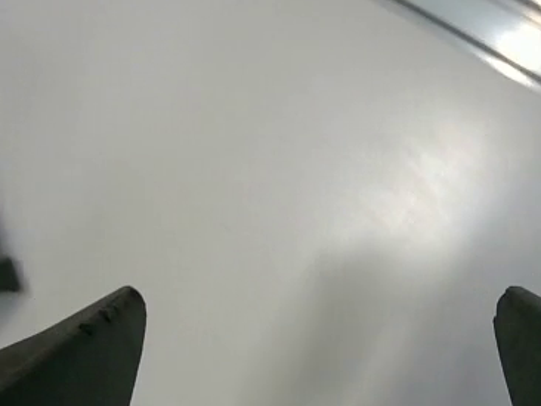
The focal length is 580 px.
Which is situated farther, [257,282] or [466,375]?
[257,282]

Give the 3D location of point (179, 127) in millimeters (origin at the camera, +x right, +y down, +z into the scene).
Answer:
(-45, -38, 301)

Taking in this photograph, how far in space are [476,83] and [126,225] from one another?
0.611ft

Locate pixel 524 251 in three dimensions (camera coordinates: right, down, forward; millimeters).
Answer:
(112, 22, 246)

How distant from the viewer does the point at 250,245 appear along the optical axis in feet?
0.935

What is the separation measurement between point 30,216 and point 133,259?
2.60 inches

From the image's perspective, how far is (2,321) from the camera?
32.6 cm

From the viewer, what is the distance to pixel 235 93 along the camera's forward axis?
0.292 metres

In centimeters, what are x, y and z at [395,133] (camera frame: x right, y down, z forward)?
(5.8, -3.2, 26.7)

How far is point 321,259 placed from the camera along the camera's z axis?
274 millimetres

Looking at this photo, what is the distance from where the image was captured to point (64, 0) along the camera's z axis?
32.6cm

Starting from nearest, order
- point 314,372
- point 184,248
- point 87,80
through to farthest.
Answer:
point 314,372 < point 184,248 < point 87,80

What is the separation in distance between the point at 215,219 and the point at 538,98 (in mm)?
162

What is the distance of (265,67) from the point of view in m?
0.289

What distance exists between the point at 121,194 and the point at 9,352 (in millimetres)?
210

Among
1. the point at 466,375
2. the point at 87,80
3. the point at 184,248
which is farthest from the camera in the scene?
the point at 87,80

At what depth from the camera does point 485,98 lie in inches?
10.06

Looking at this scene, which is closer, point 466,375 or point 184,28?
point 466,375

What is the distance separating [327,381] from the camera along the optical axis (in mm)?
270

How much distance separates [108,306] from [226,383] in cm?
16.9

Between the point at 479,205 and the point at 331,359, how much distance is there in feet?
0.323

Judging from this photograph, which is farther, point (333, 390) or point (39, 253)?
point (39, 253)

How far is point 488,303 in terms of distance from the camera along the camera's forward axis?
25.0cm
